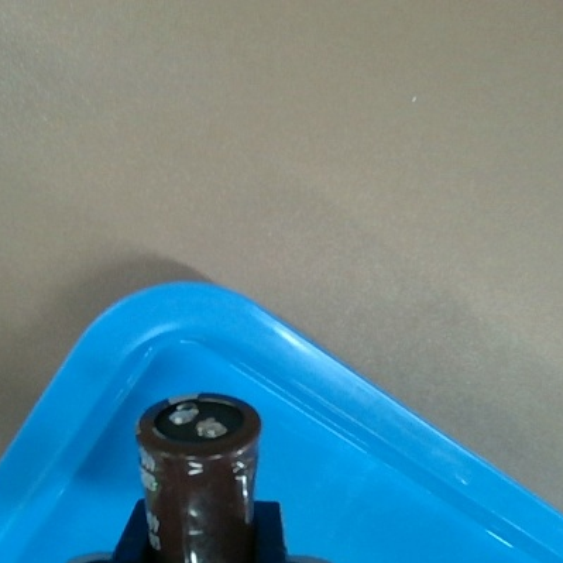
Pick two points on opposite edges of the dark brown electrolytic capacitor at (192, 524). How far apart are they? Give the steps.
True span ≈ 2.5 cm
Edges: (148, 524), (251, 524)
Span in the image = 251 - 148 = 103 px
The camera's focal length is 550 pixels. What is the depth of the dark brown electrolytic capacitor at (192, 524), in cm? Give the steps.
Distance from the camera = focal length × true span / span in the image = 550 × 2.5 / 103 = 13.3 cm
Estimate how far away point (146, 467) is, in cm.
12.6
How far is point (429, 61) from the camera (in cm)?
17.7
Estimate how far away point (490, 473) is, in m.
0.182
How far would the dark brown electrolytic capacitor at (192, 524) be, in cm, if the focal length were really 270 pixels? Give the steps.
Distance from the camera = focal length × true span / span in the image = 270 × 2.5 / 103 = 6.6 cm
